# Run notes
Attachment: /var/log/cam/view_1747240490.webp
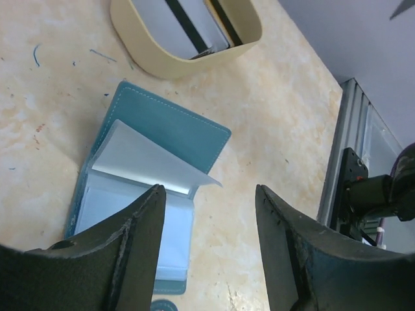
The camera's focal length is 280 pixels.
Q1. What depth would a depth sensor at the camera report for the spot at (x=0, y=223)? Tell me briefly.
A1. 176 mm from the camera.

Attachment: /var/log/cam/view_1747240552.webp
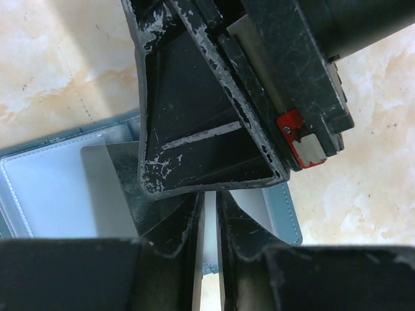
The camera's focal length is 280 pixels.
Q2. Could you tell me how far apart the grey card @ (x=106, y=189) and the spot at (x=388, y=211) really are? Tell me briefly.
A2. roughly 186 mm

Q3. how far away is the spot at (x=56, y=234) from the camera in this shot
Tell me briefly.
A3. Looks like 148 mm.

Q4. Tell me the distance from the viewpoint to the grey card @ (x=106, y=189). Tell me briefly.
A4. 149 mm.

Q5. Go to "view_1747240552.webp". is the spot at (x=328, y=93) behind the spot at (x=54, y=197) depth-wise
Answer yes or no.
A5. No

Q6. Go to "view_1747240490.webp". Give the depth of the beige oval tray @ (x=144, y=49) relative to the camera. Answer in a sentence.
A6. It's 251 mm away.

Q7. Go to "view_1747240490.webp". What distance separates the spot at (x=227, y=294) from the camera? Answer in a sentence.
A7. The depth is 266 mm.

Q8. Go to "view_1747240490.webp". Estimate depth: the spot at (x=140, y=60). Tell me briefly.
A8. 266 mm or so.

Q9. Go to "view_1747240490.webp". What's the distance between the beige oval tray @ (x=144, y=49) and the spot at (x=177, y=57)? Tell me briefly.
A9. Estimated: 31 mm.

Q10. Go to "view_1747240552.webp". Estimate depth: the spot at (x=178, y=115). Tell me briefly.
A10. Roughly 105 mm.

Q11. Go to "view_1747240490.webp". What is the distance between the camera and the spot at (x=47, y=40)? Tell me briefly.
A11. 226 mm or so.

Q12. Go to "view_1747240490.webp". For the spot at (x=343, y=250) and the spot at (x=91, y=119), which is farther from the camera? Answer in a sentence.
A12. That's the spot at (x=91, y=119).

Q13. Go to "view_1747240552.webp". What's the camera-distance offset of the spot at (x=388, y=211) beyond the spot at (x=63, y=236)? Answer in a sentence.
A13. It's 45 mm farther away.

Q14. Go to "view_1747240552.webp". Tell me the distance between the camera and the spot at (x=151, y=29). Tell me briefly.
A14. Close to 87 mm.

